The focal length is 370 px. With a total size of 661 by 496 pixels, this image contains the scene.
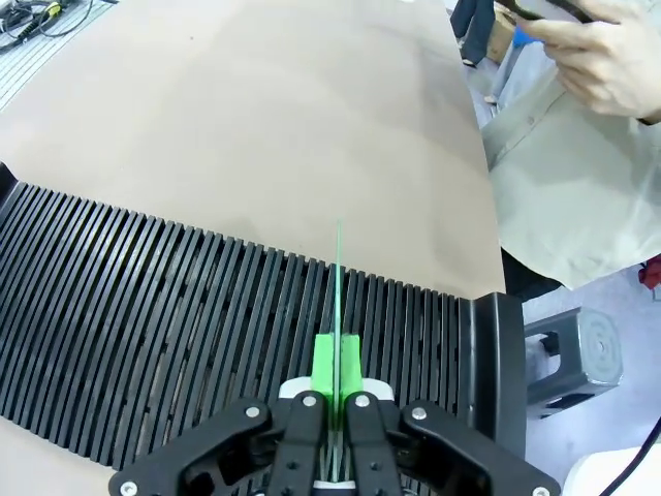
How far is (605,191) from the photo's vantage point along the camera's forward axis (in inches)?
14.17

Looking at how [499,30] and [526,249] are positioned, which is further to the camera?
[499,30]

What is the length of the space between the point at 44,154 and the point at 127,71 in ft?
0.487

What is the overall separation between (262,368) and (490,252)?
25.3 cm

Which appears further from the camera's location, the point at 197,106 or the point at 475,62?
the point at 475,62

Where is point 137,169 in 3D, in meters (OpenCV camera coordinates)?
(-0.174, -0.078, 0.298)

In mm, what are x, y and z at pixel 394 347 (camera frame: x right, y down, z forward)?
(46, 66, 260)

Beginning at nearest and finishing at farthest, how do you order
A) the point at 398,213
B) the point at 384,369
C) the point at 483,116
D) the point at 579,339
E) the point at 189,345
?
the point at 189,345, the point at 384,369, the point at 398,213, the point at 579,339, the point at 483,116

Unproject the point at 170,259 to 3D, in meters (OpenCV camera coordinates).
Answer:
(-0.115, 0.003, 0.251)

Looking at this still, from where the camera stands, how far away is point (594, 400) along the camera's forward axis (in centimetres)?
129.3

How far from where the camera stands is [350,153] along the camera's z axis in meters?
0.369

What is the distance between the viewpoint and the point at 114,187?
0.931ft

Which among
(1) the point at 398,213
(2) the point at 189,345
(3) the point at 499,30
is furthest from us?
(3) the point at 499,30

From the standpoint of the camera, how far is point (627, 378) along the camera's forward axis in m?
1.406

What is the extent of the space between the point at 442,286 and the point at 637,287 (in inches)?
93.28

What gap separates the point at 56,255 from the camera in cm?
22.3

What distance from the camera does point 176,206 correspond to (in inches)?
11.44

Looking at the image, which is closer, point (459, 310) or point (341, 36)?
point (459, 310)

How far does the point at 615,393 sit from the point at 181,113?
2015 millimetres

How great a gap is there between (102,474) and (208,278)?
0.512 feet

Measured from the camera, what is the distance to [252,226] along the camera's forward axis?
301 millimetres

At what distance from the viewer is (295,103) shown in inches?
15.29

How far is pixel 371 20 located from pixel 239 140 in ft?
1.312
